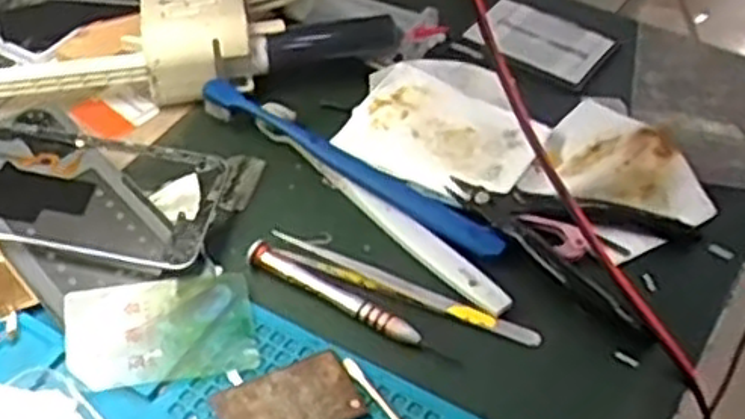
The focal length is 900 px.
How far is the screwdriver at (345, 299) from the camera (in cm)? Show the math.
Opposite edges: (248, 247), (424, 347)
Real size parallel to the image plane ≈ 9.6 cm
Size in the image = sqrt((424 - 248)^2 + (347 - 247)^2) = 202 px
Depth = focal length * real size / size in the image = 900 * 9.6 / 202 = 42.8 cm
